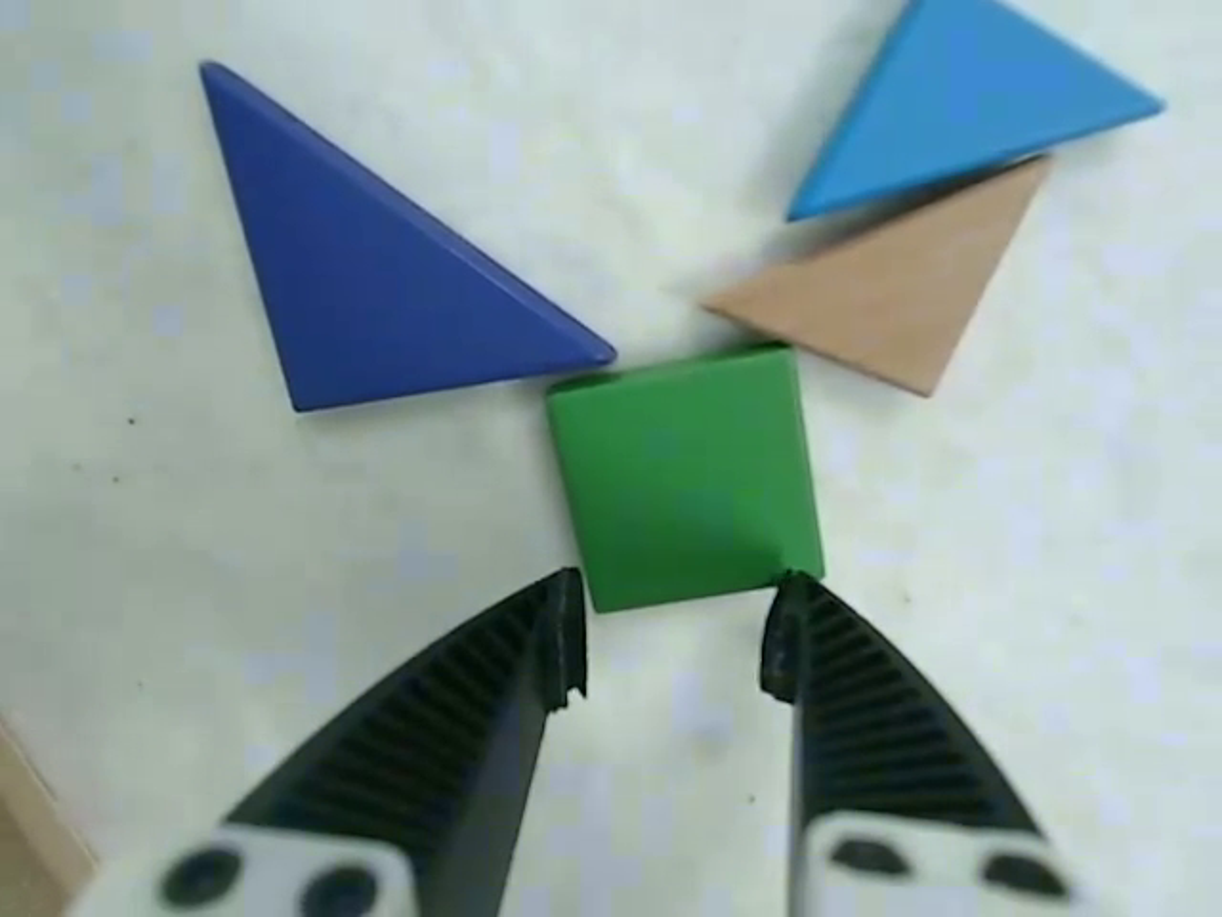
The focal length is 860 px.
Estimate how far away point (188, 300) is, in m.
0.13
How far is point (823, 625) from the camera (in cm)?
11.3
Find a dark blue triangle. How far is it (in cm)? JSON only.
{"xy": [373, 258], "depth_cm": 11.6}
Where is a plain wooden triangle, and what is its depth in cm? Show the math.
Pixel: (890, 287)
Edges: (874, 225), (938, 383)
Span in pixels = √((938 - 874)² + (383 - 225)²) = 170 px
True span ≈ 2.3 cm
Distance = focal length × true span / span in pixels = 860 × 2.3 / 170 = 11.6 cm
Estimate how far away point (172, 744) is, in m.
0.15
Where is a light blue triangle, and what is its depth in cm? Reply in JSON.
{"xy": [967, 96], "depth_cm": 10.4}
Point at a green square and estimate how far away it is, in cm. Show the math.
Pixel: (684, 474)
Edges: (567, 500), (808, 459)
Span in pixels = √((808 - 567)² + (500 - 459)²) = 244 px
True span ≈ 3.5 cm
Distance = focal length × true span / span in pixels = 860 × 3.5 / 244 = 12.3 cm
